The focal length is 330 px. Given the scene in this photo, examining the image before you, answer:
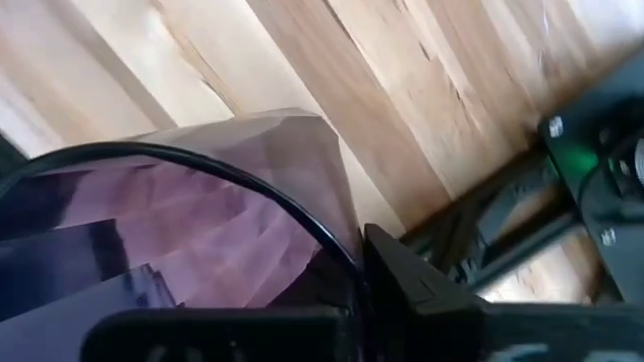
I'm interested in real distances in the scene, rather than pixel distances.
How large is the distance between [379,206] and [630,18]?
0.222 meters

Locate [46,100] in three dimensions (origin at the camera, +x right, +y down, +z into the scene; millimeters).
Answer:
(-181, -53, 217)

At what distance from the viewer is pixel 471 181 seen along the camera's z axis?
10.04 inches

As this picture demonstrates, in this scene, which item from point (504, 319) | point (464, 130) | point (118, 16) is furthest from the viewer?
point (464, 130)

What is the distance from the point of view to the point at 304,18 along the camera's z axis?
0.214 metres

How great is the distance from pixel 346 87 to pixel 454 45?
8.0cm

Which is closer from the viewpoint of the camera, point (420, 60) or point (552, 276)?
point (420, 60)

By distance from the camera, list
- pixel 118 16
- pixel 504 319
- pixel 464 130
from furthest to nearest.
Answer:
pixel 464 130
pixel 118 16
pixel 504 319

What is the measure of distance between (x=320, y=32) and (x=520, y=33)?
0.460 ft

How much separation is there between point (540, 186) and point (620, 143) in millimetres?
56

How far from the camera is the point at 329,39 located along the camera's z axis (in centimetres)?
21.9

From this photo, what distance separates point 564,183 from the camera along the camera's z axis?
23.2 centimetres

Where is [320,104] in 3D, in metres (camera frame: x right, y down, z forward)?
(-0.001, -0.054, 0.231)

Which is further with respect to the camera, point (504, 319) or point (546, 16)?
point (546, 16)

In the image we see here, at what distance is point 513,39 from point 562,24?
36 mm

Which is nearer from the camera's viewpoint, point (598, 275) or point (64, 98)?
point (64, 98)

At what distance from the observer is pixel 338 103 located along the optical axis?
23.1 centimetres

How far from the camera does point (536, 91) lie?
23.8 cm

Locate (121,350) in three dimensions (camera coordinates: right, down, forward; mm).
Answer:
(-22, 18, 36)

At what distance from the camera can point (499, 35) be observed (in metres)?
0.226

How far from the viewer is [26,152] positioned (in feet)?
0.740

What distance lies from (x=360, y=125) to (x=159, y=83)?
0.139 metres

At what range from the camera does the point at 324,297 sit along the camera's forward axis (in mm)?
61
